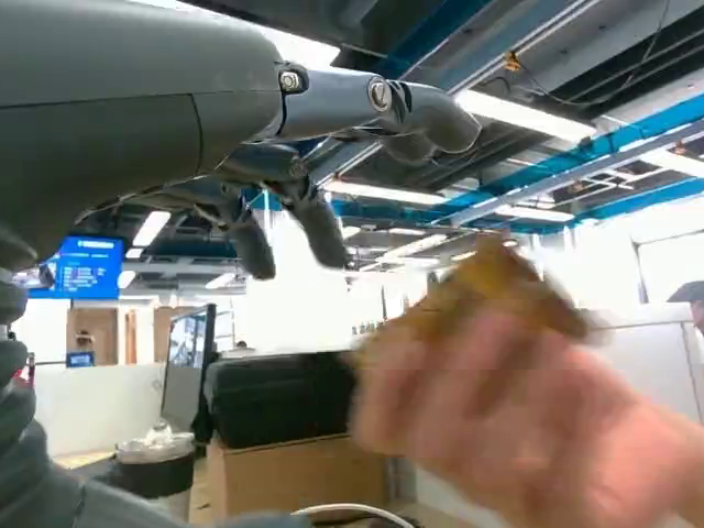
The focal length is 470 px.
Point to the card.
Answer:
(486, 288)

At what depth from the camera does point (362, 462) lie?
2.074 ft

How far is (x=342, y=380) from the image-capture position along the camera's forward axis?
0.645m

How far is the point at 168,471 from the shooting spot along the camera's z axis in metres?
0.514

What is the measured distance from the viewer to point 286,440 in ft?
2.009

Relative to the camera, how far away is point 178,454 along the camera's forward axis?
0.522 metres

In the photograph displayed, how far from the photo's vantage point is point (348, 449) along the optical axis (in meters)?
0.631
